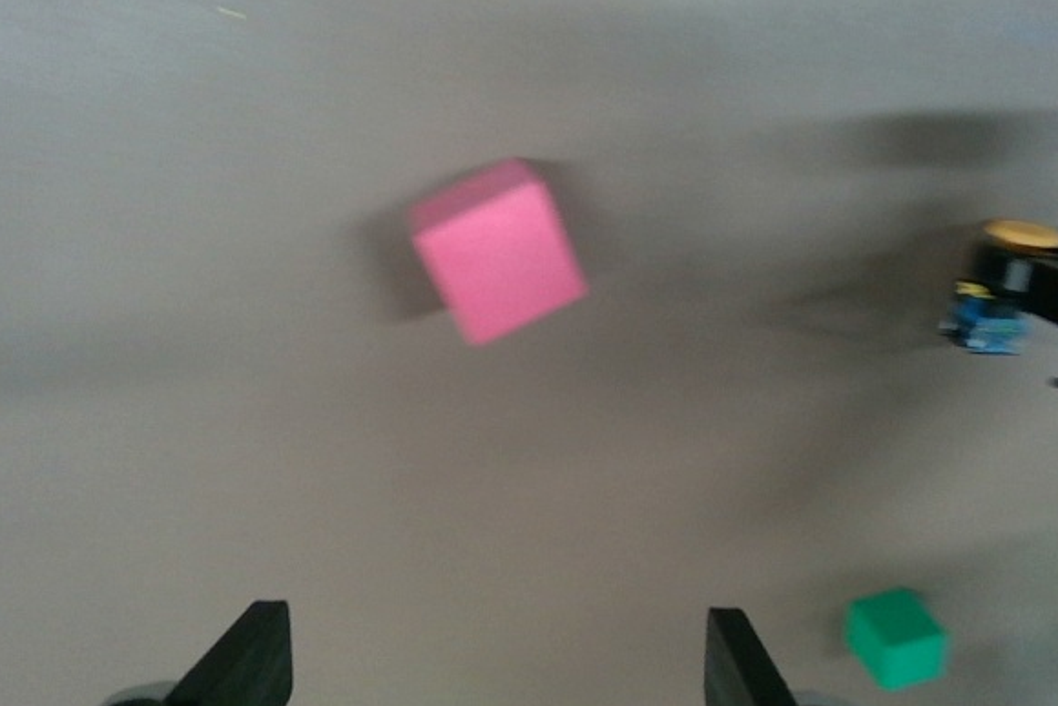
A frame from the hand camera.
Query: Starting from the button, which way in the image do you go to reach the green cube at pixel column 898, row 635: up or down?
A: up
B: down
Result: B: down
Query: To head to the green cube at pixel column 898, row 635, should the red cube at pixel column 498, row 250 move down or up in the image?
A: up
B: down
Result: B: down
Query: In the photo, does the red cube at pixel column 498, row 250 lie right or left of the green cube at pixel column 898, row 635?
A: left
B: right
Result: A: left
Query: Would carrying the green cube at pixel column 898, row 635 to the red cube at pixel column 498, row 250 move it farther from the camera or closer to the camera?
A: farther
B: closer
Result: B: closer
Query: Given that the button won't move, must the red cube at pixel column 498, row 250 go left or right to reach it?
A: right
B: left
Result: A: right
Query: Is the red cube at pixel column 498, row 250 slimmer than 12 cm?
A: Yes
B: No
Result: A: Yes
